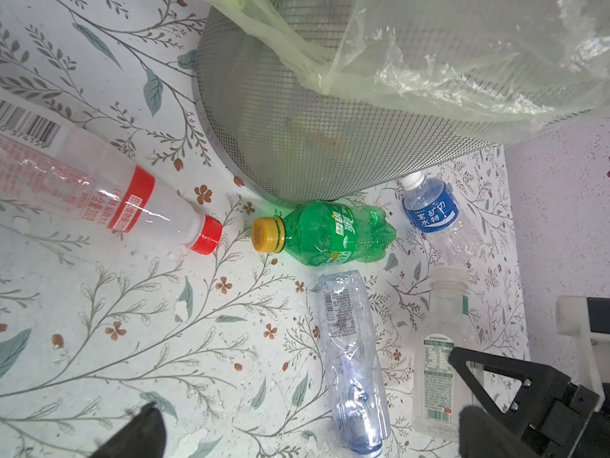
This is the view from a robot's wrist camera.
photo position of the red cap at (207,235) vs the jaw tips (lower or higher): higher
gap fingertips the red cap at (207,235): 18.9 cm
